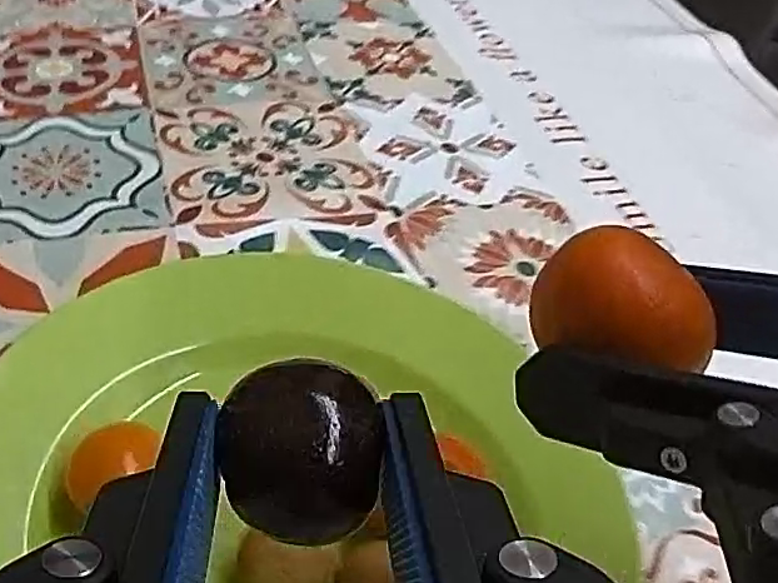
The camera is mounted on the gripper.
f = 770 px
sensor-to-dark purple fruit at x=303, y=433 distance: 10.4 cm
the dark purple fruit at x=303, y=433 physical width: 2.4 cm
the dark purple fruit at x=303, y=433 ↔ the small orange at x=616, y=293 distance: 6.8 cm
